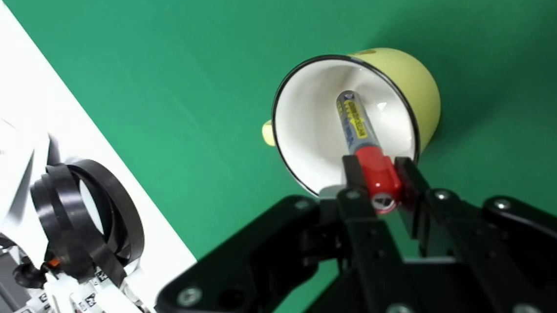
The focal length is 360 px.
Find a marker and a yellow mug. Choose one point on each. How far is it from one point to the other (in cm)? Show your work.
Marker: at (363, 145), depth ≈ 18.3 cm
Yellow mug: at (381, 73), depth ≈ 18.9 cm
Gap across the image ≈ 3.9 cm
Depth gap = 18.9 - 18.3 = 0.6 cm
Straight-line distance = sqrt(gap across the image^2 + depth gap^2) = sqrt(3.9^2 + 0.6^2) = 3.9 cm
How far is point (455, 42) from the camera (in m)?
0.245
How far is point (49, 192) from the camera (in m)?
0.568
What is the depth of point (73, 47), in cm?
48.0
